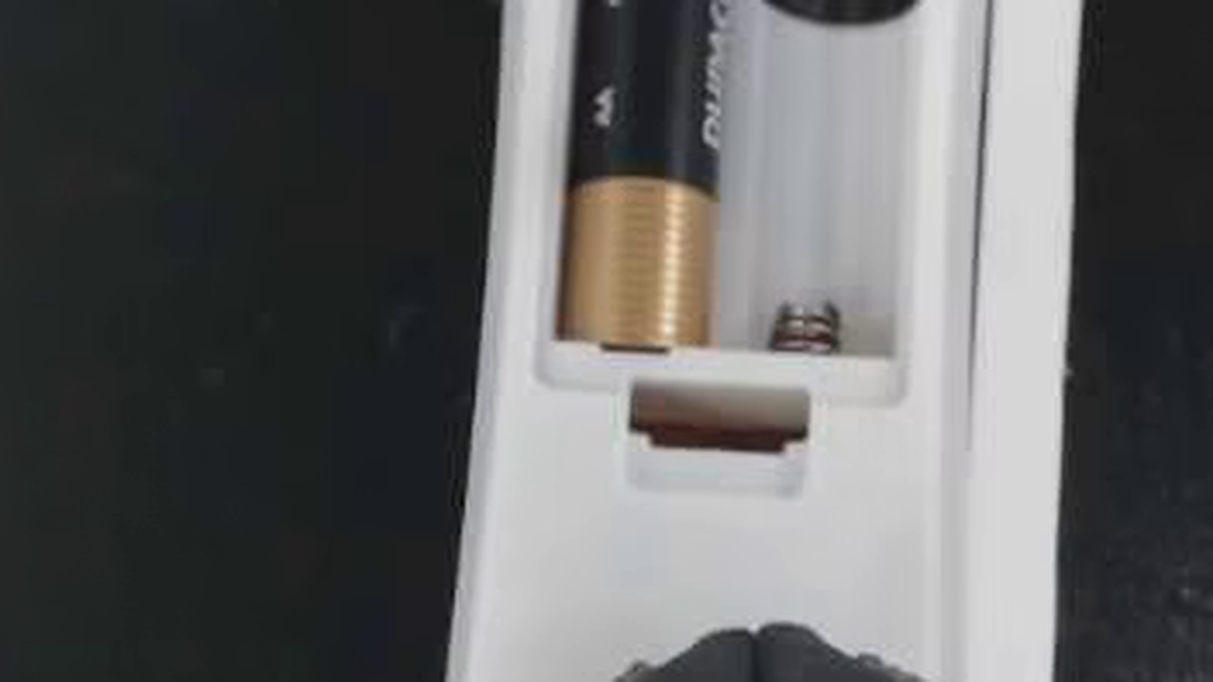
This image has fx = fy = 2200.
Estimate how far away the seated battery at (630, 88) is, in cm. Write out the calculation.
Real size ~ 1.3 cm
Edge pixels: (575, 85), (723, 94)
Size in the image = sqrt((723 - 575)**2 + (94 - 85)**2) = 148 px
Distance from the camera = focal length * real size / size in the image = 2200 * 1.3 / 148 = 19.3 cm
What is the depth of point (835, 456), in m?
0.190
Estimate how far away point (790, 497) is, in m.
0.190
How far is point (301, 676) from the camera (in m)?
0.217
